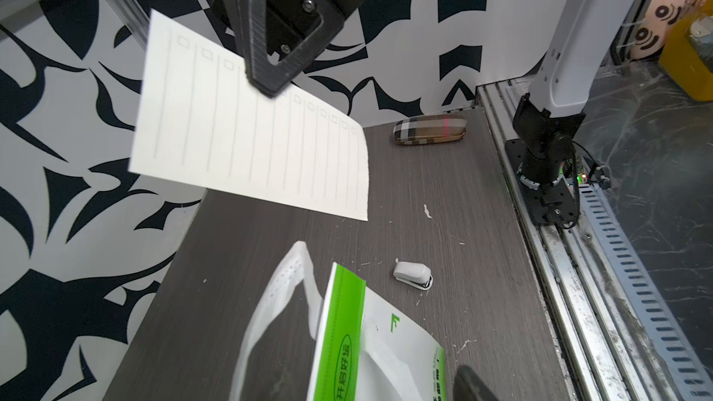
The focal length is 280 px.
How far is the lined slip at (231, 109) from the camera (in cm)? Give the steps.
True span ≈ 13.4 cm
Edges: (142, 91), (364, 137)
Span in the image = √((364 - 142)² + (137 - 91)²) = 227 px
Depth = focal length · true span / span in the image = 280 · 13.4 / 227 = 16.5 cm
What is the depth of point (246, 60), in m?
0.150
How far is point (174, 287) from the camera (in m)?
0.570
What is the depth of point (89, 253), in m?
0.494
